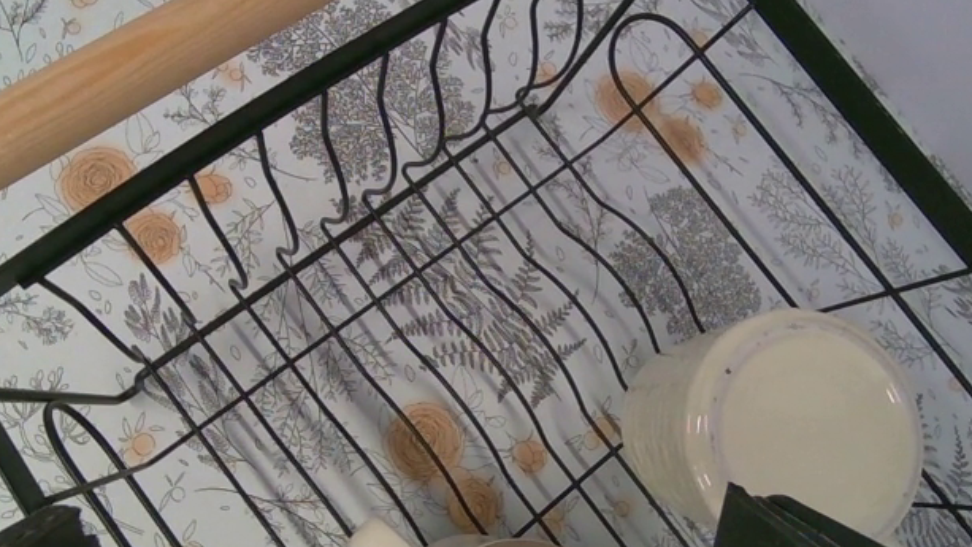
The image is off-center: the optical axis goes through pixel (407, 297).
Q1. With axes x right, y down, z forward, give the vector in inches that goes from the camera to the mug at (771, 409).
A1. (5.7, 1.8, 10.6)

